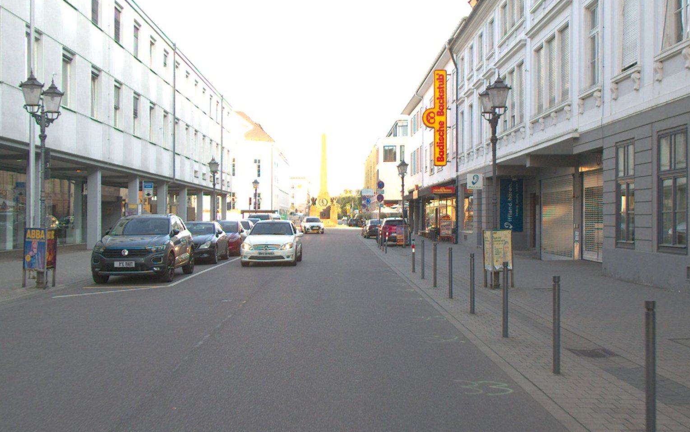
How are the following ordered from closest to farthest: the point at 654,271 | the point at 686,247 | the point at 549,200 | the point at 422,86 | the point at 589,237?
1. the point at 686,247
2. the point at 654,271
3. the point at 589,237
4. the point at 549,200
5. the point at 422,86

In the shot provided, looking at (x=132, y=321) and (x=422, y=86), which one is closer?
(x=132, y=321)

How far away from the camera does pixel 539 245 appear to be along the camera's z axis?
3229 centimetres

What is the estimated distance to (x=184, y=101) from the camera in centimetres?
4880

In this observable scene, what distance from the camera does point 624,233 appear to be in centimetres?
1801

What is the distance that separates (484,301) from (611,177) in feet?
23.3

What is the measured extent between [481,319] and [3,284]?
11470 mm

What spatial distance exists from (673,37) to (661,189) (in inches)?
124

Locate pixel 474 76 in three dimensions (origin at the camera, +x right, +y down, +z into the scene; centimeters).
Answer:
(672, -689, 3762)

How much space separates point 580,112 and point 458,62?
2213 centimetres

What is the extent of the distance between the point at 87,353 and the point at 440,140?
38673 mm

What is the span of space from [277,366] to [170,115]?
128 feet

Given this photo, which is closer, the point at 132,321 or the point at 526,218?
the point at 132,321

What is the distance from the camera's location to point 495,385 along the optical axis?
21.9ft

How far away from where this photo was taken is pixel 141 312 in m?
11.8

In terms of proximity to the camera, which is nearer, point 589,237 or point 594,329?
point 594,329

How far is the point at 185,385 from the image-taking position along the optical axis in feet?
22.0

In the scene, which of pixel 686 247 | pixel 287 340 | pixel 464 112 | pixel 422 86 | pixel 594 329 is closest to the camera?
pixel 287 340

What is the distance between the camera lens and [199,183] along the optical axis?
54.1m

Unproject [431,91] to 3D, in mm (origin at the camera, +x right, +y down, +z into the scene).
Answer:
(6524, -8933, 54807)

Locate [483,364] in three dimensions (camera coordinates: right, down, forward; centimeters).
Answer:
(148, 150, 776)

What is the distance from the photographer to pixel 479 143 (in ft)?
119

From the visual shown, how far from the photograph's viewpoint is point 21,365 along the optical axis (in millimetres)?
7636
